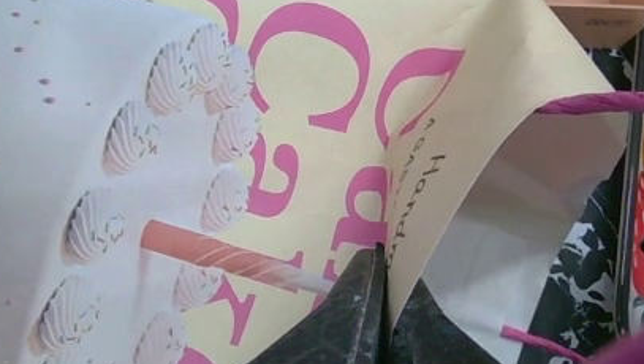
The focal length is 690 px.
Question: Is the point at <328, 344> less than 4 centimeters from the camera? Return JSON.
Answer: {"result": false}

Question: What distance is the point at <304, 149> from the camera at, in centimetres? Return JSON.
Answer: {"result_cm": 16.8}

Question: Say whether the point at <412, 111> sits closer to the lens than the point at <447, 360> does. Return JSON.
Answer: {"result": false}

Question: Let me know the depth of the point at <252, 219>. Report lengths in centimetres. Return JSON.
Answer: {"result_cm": 16.3}

Question: The point at <405, 337> or the point at <638, 27>, which one's closer? Return JSON.
Answer: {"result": "point at <405, 337>"}

Question: From the point at <328, 344>, how far is the point at <447, 360>, in centimetres? Return JSON.
Answer: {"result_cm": 1.7}

